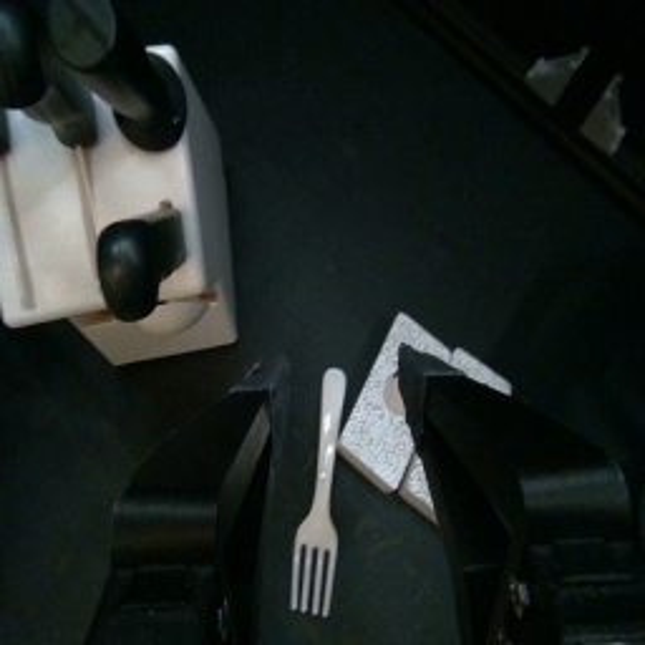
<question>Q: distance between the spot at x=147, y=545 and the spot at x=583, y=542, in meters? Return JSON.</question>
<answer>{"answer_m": 0.079}</answer>
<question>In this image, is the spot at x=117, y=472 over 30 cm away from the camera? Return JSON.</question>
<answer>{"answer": false}</answer>
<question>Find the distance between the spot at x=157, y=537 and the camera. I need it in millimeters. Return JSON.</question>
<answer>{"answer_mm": 70}</answer>
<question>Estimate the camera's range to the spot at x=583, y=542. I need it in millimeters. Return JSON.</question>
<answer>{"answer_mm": 71}</answer>
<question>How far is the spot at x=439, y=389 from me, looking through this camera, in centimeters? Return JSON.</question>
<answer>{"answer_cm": 11.0}</answer>
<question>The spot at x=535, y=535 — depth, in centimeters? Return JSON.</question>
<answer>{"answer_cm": 7.1}</answer>
